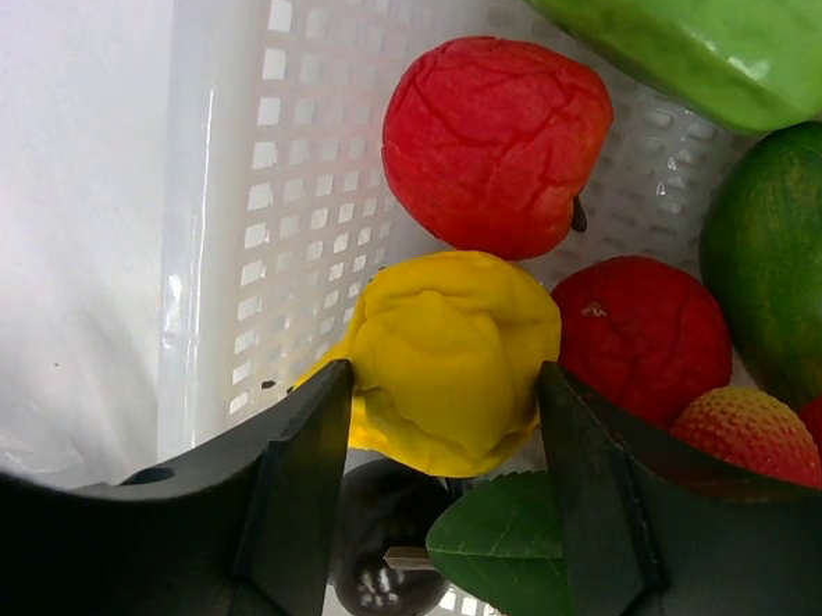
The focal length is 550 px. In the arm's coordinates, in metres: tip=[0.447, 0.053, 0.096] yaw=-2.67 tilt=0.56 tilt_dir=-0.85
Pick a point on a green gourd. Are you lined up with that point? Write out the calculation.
Green gourd: at (755, 45)
Spot straight below the gripper: (444, 373)
Offset right in the picture ≈ 0.078 m
Offset up in the picture ≈ 0.083 m
Picture right, in the arm's axes = (cos(yaw), sin(yaw)) = (cos(-2.67), sin(-2.67)) = (-0.891, -0.454)
Picture up, in the arm's axes = (-sin(yaw), cos(yaw)) = (0.454, -0.891)
Move = offset right * picture right + offset up * picture up = 0.078 * (-0.891, -0.454) + 0.083 * (0.454, -0.891) = (-0.032, -0.109) m
New position = tip + move = (0.447, 0.053) + (-0.032, -0.109) = (0.415, -0.056) m
Distance to move = sqrt((-0.032)^2 + (-0.109)^2) = 0.114 m
Lined up (within 0.02 m)? 0.114 >= 0.02, so no
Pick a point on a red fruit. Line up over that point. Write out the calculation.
Red fruit: at (495, 123)
Spot straight below the gripper: (444, 373)
Offset right in the picture ≈ 0.013 m
Offset up in the picture ≈ 0.064 m
Picture right, in the arm's axes = (cos(yaw), sin(yaw)) = (cos(-2.67), sin(-2.67)) = (-0.891, -0.454)
Picture up, in the arm's axes = (-sin(yaw), cos(yaw)) = (0.454, -0.891)
Move = offset right * picture right + offset up * picture up = 0.013 * (-0.891, -0.454) + 0.064 * (0.454, -0.891) = (0.017, -0.063) m
New position = tip + move = (0.447, 0.053) + (0.017, -0.063) = (0.464, -0.010) m
Distance to move = sqrt(0.017^2 + (-0.063)^2) = 0.065 m
Lined up already (within 0.02 m)? 0.065 >= 0.02, so no
